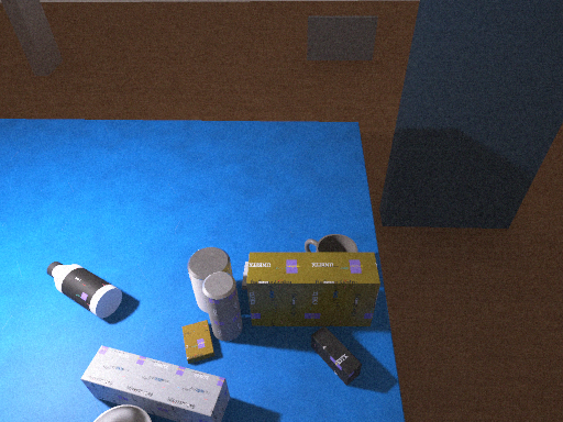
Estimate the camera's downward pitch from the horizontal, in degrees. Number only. 44
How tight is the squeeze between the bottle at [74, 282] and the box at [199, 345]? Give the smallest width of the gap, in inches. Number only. 5
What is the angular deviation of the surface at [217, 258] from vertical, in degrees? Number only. 90
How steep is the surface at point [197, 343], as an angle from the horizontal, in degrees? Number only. 0
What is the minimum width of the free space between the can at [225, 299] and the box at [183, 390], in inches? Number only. 3
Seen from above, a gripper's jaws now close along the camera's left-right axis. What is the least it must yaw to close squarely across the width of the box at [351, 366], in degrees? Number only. 37
